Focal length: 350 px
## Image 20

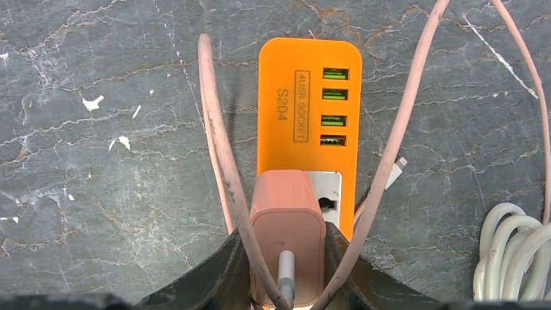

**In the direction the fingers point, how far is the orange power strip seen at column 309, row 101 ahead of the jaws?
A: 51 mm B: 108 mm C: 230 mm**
A: 51 mm

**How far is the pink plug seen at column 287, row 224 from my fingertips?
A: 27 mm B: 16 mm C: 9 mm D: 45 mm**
A: 27 mm

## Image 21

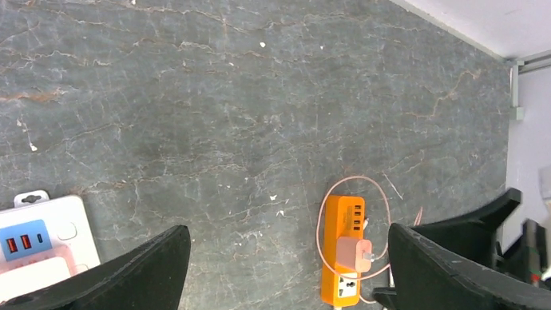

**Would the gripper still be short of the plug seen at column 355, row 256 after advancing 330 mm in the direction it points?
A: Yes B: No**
B: No

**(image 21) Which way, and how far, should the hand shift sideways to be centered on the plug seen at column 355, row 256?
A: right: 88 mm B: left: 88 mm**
A: right: 88 mm

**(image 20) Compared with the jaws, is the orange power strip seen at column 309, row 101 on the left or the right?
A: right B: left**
A: right

